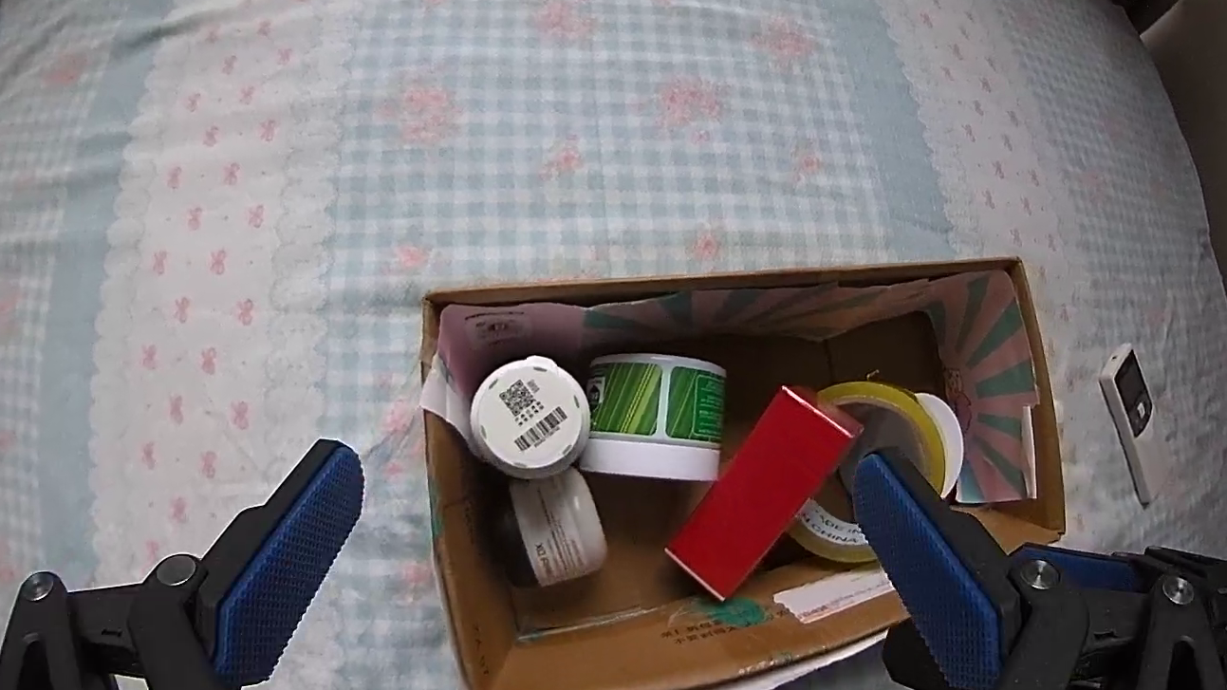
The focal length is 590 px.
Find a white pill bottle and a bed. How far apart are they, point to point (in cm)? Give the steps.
White pill bottle: pixel (530, 418), depth ≈ 20.4 cm
Bed: pixel (516, 100), depth ≈ 35.6 cm
Offset across the image ≈ 16.8 cm
Depth offset = 35.6 - 20.4 = 15.2 cm
Total distance = √(offset across the image² + depth offset²) = √(16.8² + 15.2²) = 22.7 cm
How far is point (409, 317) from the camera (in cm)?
30.9
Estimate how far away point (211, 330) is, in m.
0.29
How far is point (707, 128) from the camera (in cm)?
37.1
